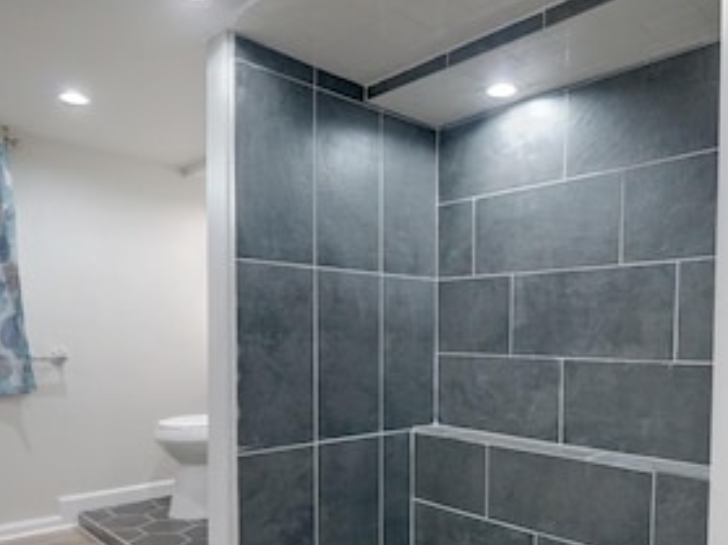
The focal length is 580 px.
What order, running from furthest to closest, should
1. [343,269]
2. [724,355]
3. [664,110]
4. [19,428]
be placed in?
[19,428] → [343,269] → [664,110] → [724,355]

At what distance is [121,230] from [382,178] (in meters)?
1.94

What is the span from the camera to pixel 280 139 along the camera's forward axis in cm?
237

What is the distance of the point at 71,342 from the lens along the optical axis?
3583mm

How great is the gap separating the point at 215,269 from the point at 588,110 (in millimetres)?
1576

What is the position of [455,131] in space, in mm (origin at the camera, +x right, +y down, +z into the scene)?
(472, -639, 2877)

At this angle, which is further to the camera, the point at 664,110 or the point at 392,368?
the point at 392,368

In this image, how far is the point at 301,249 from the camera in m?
2.36

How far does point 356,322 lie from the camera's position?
249 centimetres

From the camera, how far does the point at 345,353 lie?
2.44m

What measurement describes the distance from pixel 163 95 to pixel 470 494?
2283mm

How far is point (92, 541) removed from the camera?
3.15 m

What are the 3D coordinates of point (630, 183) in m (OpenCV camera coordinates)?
(1.02, -0.32, 2.15)

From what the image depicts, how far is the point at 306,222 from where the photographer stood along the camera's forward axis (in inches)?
94.2

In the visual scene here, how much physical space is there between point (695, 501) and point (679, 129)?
4.26 ft

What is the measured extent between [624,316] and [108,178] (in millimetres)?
3113

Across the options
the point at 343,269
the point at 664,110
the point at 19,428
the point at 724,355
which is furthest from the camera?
the point at 19,428

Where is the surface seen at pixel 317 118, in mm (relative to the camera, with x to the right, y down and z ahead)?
(-157, -585, 2506)

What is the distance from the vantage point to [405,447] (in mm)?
2588

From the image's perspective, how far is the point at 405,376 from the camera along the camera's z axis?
8.69ft

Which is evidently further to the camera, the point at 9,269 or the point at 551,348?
the point at 9,269

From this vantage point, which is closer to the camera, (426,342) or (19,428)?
(426,342)

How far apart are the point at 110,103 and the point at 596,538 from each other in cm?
290
